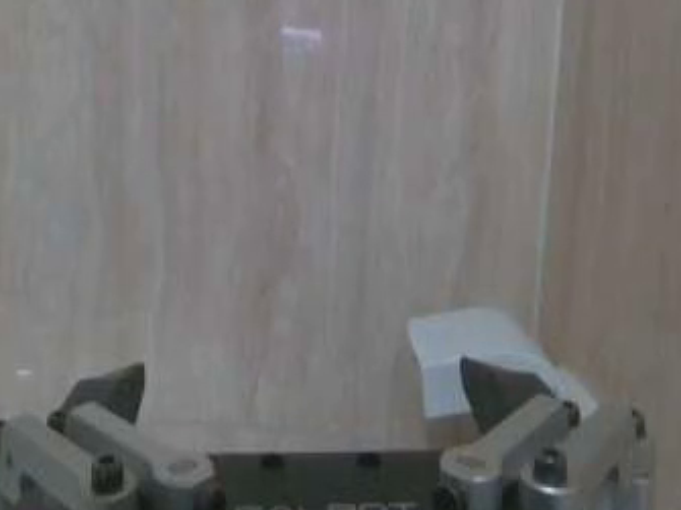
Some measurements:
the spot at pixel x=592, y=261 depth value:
62.4 cm
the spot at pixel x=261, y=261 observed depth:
66.6 cm
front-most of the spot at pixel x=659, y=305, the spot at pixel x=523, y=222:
the spot at pixel x=659, y=305
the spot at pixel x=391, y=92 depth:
65.9 cm
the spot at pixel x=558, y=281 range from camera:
68.1 cm
